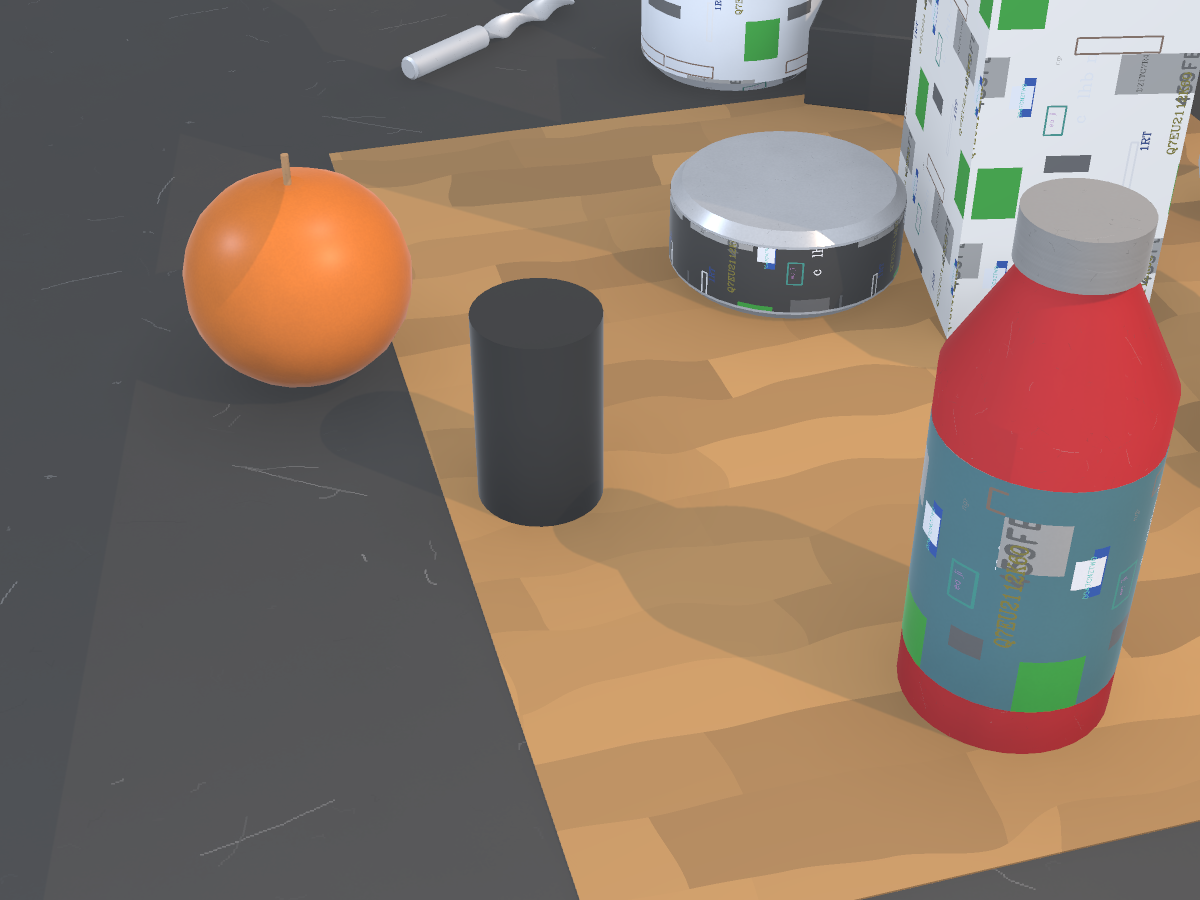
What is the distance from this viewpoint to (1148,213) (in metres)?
0.39

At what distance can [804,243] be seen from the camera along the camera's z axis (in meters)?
0.60

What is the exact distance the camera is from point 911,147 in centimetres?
65.0

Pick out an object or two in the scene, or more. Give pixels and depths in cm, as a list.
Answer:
- can [786, 224]: 60.0 cm

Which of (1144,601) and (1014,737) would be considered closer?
(1014,737)

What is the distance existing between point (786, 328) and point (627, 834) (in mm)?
238

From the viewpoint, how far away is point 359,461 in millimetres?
551

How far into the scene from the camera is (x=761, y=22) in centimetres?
74.6

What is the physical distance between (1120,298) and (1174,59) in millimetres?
195

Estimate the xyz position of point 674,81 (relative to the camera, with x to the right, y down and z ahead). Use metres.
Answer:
(0.033, -0.164, 0.778)

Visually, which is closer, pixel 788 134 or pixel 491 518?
pixel 491 518

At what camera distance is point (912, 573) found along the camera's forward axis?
448mm

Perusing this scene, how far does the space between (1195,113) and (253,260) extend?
43.0cm

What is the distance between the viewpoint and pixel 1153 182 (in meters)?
0.57

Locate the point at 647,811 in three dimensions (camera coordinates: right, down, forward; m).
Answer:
(0.012, 0.090, 0.433)

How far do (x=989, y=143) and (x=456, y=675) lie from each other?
0.24m

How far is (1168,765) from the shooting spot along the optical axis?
1.460ft

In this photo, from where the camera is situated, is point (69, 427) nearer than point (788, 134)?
Yes
